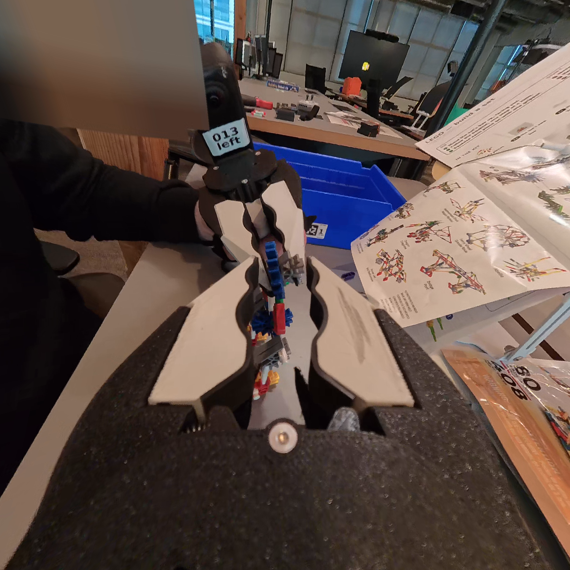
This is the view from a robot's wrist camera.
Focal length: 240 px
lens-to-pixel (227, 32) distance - 4230mm
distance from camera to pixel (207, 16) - 4279mm
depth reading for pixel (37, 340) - 257mm
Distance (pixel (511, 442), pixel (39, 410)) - 456mm
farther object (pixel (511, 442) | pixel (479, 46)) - Pixel (479, 46)
